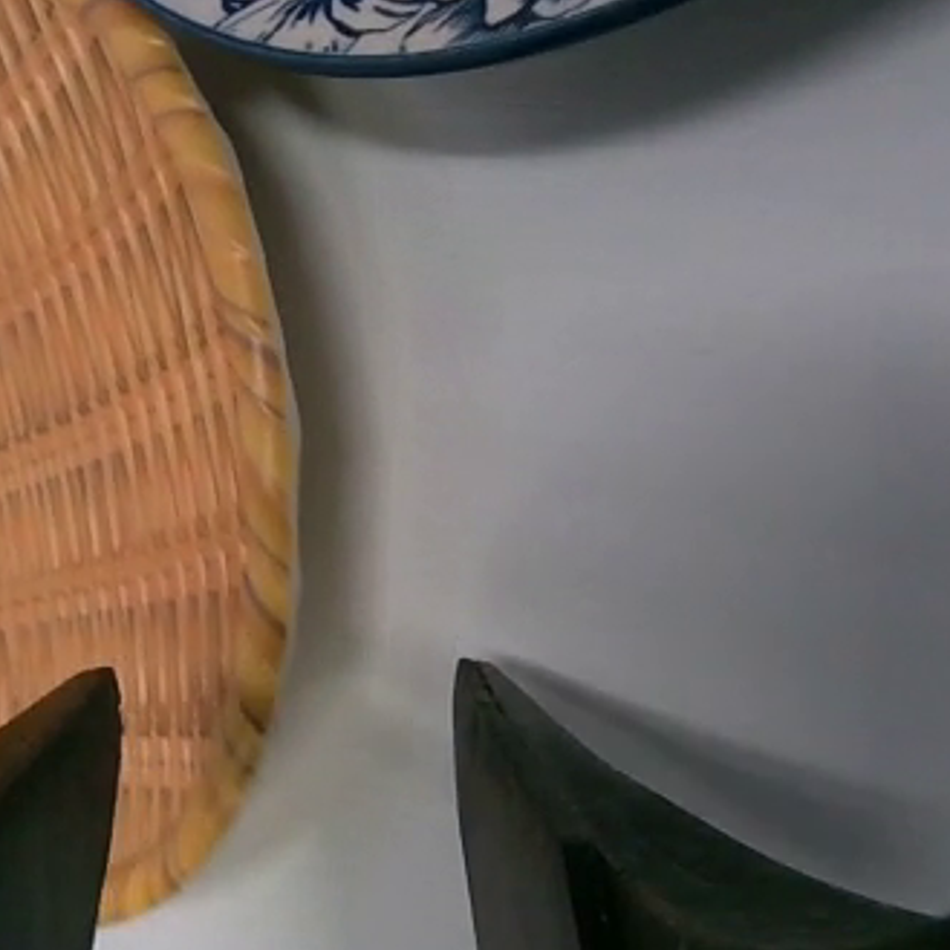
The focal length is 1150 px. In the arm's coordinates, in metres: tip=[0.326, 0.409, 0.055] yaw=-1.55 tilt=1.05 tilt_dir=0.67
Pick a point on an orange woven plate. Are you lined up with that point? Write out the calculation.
Orange woven plate: at (36, 431)
Spot straight below the gripper: (399, 669)
Offset right in the image ≈ -0.074 m
Offset up in the image ≈ 0.034 m
Image right, in the arm's axes = (cos(yaw), sin(yaw)) = (cos(-1.55), sin(-1.55)) = (0.021, -1.000)
Image up, in the arm's axes = (-sin(yaw), cos(yaw)) = (1.000, 0.021)
Move = offset right * image right + offset up * image up = -0.074 * (0.021, -1.000) + 0.034 * (1.000, 0.021) = (0.032, 0.075) m
Target = tip + move = (0.326, 0.409) + (0.032, 0.075) = (0.358, 0.484) m
Distance to move = sqrt(0.032^2 + 0.075^2) = 0.082 m
Lined up (within 0.02 m)? 0.082 >= 0.02, so no
